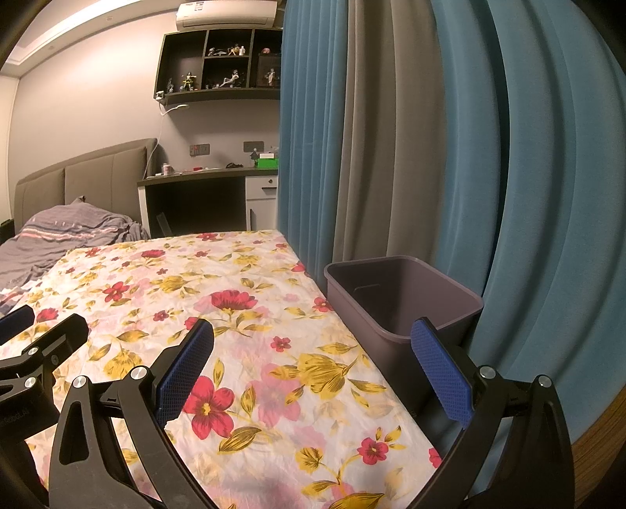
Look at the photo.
The spot at (269,76) appears at a camera distance of 1467 mm.
In terms of distance to the camera, between the bin located at (395,305) and the spot at (194,158) the larger belongs to the spot at (194,158).
The spot at (305,340) has a depth from the camera of 320 mm.
The spot at (196,362) is at a depth of 85 mm.
In this image, the depth of the spot at (125,321) is roughly 303 mm.
The spot at (219,163) lies at roughly 1794 mm from the camera.
